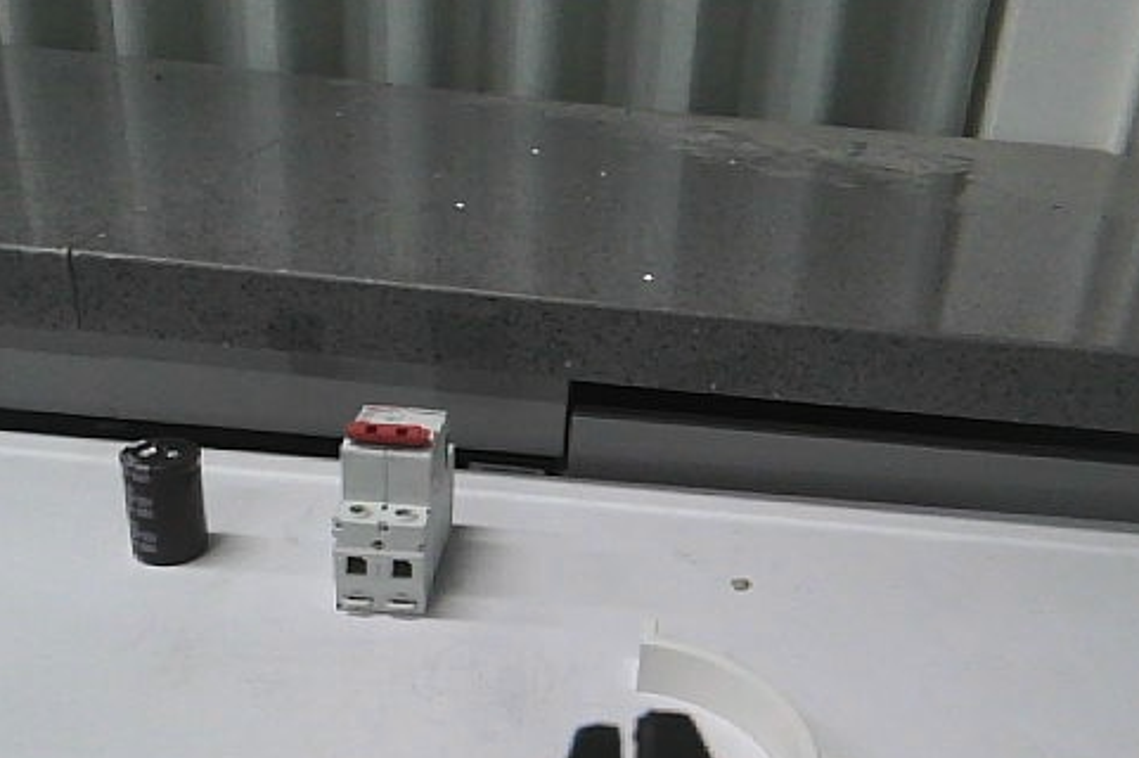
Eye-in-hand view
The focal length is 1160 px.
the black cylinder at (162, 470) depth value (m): 0.464
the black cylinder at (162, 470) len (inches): 2.1
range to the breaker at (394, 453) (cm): 45.3
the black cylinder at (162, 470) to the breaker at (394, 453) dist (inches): 3.7
